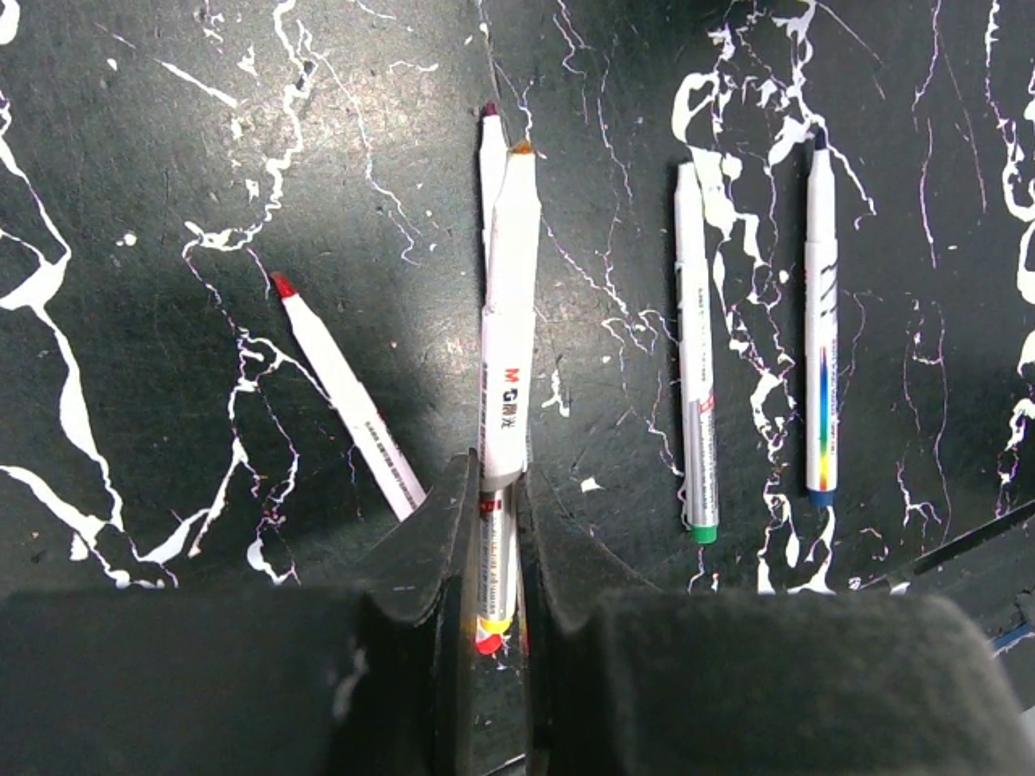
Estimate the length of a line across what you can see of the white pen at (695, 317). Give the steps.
Actual size ≈ 12.7 cm
Endpoints: (691, 164), (701, 542)
Size in pixels = √((701 - 691)² + (542 - 164)²) = 378 px
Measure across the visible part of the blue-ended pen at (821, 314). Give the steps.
Actual size ≈ 13.8 cm
Endpoints: (821, 128), (821, 505)
Size in pixels = 505 - 128 = 377 px
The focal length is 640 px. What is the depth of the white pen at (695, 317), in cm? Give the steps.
Depth = focal length · actual size / size in pixels = 640 · 12.7 / 378 = 21.5 cm
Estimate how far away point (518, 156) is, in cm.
10.1
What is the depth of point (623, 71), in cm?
18.2
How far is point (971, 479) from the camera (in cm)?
27.7
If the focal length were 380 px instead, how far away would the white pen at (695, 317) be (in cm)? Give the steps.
Depth = focal length · actual size / size in pixels = 380 · 12.7 / 378 = 12.8 cm
